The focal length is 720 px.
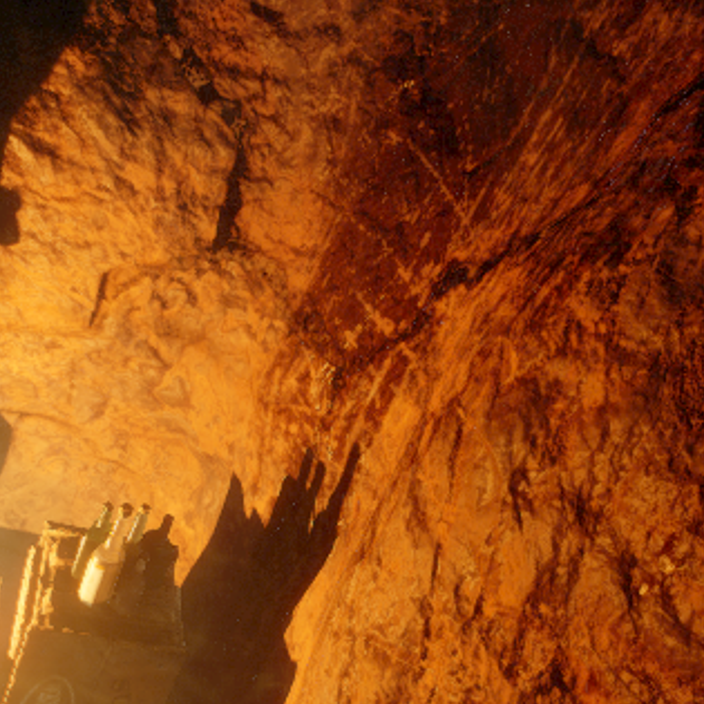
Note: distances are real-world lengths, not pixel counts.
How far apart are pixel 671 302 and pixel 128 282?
2645 millimetres

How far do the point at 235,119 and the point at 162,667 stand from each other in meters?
2.30

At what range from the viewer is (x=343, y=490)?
104 inches

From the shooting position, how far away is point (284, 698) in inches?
97.8

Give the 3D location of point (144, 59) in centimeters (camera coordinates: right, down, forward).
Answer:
(-85, -115, 314)

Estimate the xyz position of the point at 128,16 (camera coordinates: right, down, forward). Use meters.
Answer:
(-0.89, -1.29, 3.09)

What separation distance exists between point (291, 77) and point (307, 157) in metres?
0.32

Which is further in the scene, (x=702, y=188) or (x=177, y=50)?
(x=177, y=50)

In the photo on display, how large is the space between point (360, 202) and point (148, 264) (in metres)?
1.02

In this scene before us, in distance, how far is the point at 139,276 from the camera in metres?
3.33

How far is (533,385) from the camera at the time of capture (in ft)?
4.72

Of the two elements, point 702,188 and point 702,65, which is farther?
point 702,65

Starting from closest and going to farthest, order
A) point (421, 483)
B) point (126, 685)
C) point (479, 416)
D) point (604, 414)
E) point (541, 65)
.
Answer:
point (604, 414), point (479, 416), point (421, 483), point (541, 65), point (126, 685)

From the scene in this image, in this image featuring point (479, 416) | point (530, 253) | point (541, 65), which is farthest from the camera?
point (541, 65)

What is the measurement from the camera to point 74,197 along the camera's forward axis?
3.17m

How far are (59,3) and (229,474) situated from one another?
2.11 m

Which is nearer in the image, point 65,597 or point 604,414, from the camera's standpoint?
point 604,414

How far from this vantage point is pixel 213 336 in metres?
3.59

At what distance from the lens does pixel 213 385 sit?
3.63m

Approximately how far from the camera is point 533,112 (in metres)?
2.27

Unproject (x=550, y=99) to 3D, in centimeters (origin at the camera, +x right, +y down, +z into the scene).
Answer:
(56, -69, 220)

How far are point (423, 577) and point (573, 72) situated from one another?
1.46 m

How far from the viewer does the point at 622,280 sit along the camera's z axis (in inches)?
52.8
